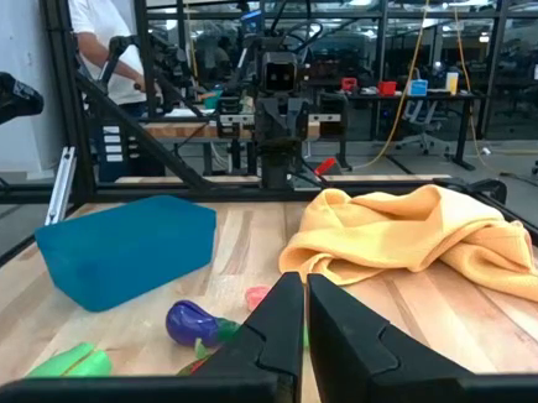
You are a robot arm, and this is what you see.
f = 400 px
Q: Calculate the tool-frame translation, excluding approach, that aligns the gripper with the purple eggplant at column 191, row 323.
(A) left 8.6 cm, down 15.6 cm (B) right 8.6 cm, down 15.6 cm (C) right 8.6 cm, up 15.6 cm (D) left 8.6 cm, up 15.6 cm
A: A
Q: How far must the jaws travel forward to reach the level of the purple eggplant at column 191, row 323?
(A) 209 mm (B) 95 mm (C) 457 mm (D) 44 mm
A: A
